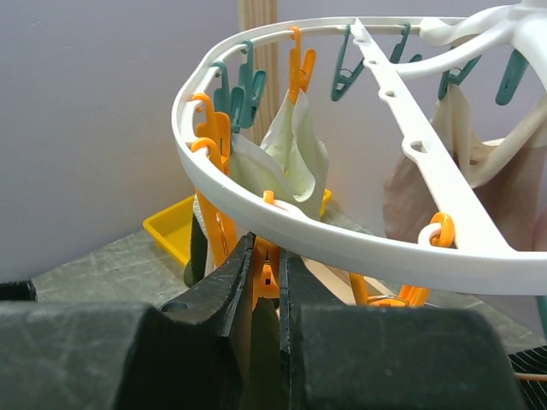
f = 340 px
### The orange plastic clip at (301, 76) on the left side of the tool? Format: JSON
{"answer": false}

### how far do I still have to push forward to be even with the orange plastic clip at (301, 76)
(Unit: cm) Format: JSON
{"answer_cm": 23.7}

